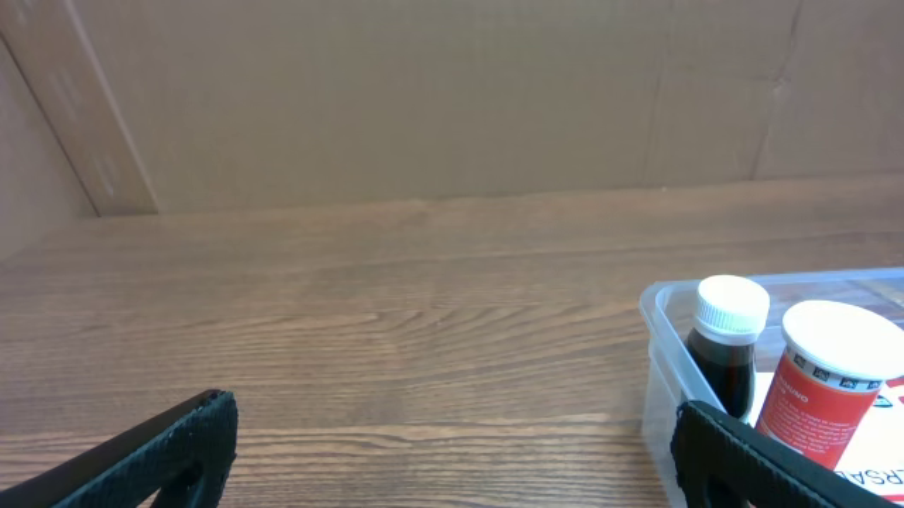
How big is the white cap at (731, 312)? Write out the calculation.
True size ≈ 3.2 cm
Endpoints: (727, 343), (736, 277)
Size in the image = √((736 - 727)² + (343 - 277)²) = 67 px
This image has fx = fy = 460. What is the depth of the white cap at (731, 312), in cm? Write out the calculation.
Distance = focal length × true size / size in the image = 460 × 3.2 / 67 = 22.0 cm
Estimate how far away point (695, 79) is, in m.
0.540
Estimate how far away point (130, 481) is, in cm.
6.6
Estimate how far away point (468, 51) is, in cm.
52.4
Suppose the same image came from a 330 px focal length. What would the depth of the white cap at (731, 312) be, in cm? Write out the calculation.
Distance = focal length × true size / size in the image = 330 × 3.2 / 67 = 15.8 cm
